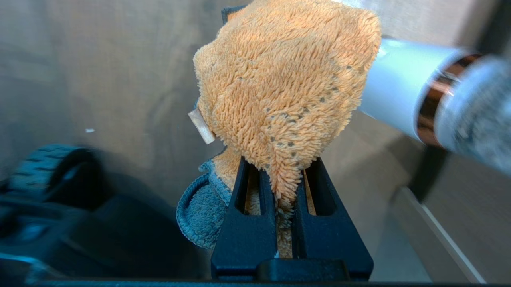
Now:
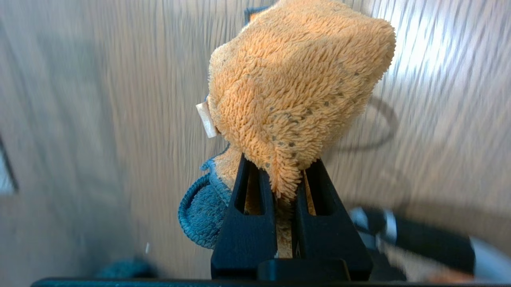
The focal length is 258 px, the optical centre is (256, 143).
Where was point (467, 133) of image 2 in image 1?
out of view
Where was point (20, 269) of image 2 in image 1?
out of view
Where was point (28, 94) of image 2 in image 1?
out of view
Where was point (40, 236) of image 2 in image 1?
out of view
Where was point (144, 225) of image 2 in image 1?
[84, 102]
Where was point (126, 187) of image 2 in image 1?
[62, 57]
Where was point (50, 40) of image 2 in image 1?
out of view
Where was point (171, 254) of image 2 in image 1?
[116, 132]
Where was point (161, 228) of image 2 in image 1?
[104, 101]
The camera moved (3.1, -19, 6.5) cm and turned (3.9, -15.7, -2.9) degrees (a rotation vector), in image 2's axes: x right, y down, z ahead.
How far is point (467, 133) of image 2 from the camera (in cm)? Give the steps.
Match in image 1: out of view, so can't triangulate
Estimated depth ≈ 23.4 cm
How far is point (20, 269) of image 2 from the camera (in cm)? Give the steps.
Match in image 1: out of view, so can't triangulate
Estimated depth ≈ 67.8 cm
